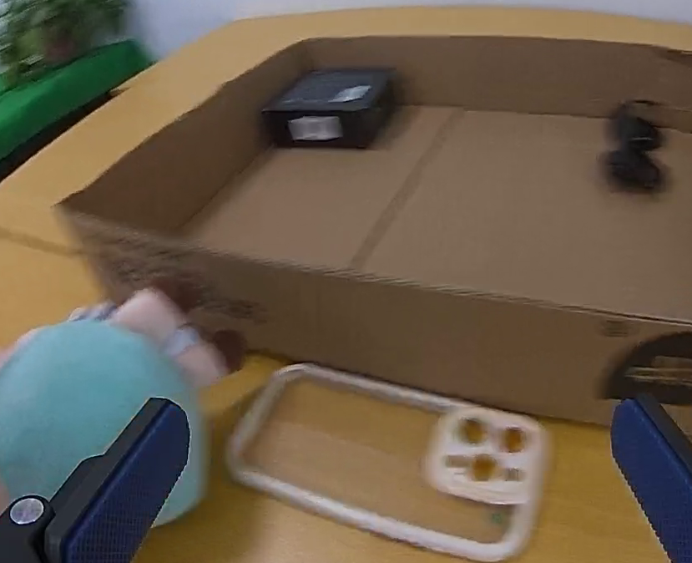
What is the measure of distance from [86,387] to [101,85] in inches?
48.12

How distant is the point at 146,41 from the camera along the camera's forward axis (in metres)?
1.20

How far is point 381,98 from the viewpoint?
44.5 cm

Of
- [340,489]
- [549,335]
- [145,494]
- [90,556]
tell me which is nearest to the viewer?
[90,556]

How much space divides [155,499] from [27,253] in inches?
18.12

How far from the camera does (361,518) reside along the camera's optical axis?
8.30 inches

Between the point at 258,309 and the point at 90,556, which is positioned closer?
the point at 90,556

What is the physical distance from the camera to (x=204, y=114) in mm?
405

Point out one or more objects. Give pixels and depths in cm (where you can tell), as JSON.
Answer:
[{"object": "clear phone case", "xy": [389, 459]}, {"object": "box", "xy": [440, 311], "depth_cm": 20.3}, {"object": "plush", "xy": [63, 420], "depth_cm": 17.5}]

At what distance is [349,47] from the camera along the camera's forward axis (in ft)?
1.61

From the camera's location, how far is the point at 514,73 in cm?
43.8

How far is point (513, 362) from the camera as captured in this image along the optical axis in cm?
20.8

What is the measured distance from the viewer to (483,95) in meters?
0.46

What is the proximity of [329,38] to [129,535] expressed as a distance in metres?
0.51

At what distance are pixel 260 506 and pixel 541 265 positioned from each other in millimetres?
214

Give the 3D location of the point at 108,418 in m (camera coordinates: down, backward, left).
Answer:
(0.054, -0.180, 0.093)

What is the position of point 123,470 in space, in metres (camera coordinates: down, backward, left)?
(0.036, -0.086, 0.042)

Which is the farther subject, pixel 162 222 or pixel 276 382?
pixel 162 222
